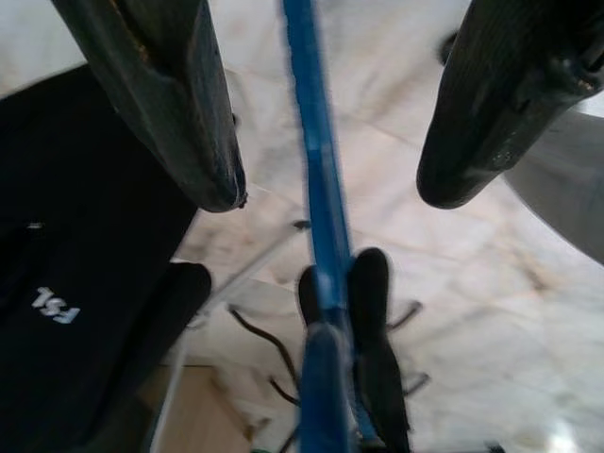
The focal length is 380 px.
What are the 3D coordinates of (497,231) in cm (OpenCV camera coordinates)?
(47.3, 0.2, 92.3)

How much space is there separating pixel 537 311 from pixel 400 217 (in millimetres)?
528

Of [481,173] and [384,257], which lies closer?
[481,173]

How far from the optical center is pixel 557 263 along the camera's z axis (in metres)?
0.975

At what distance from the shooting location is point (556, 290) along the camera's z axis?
3.334 feet

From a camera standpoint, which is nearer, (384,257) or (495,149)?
(495,149)

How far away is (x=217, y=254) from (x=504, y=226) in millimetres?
729

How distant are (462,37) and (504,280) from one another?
109.2 centimetres

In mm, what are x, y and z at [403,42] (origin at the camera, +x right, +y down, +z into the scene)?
(179, -336, 680)

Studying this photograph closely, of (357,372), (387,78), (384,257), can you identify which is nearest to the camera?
(357,372)

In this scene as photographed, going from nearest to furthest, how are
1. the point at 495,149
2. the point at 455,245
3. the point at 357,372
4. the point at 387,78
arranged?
the point at 495,149 < the point at 357,372 < the point at 387,78 < the point at 455,245

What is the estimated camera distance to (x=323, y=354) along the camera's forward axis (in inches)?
3.39

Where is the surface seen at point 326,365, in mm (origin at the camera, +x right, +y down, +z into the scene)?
(5, 29, 83)

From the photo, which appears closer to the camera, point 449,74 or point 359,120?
point 449,74

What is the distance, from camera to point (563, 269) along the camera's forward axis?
38.77 inches

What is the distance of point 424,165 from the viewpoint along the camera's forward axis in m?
0.095

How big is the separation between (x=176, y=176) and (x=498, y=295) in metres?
1.143

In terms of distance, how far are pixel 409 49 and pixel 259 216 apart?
49.1cm

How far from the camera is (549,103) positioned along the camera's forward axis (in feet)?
0.199

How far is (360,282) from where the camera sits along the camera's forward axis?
197 mm

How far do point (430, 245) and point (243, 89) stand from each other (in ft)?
1.874

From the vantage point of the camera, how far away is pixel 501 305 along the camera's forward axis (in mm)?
1070

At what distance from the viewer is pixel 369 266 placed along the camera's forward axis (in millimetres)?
201
